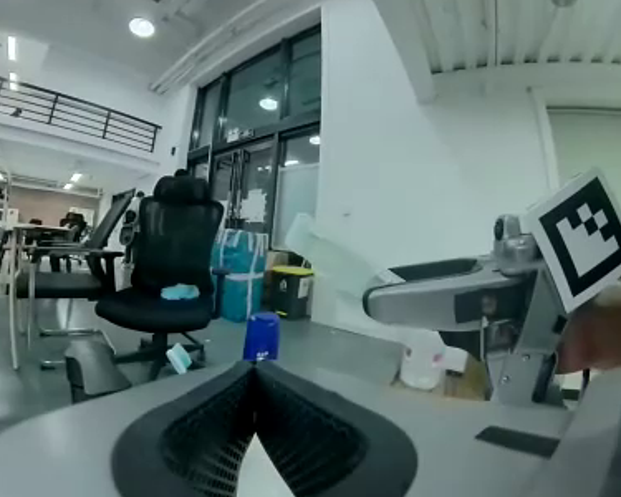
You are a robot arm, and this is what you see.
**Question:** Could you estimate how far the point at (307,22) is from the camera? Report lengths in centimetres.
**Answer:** The depth is 323.0 cm.

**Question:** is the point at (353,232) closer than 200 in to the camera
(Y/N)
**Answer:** Y

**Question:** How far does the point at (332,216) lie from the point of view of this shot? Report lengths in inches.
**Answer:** I'd say 110.9 in.

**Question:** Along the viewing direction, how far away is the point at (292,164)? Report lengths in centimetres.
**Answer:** 353.9 cm, roughly.

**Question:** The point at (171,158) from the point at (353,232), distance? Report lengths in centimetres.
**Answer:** Somewhere around 420.8 cm.

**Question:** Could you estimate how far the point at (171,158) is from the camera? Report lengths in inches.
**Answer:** Estimated at 178.6 in.

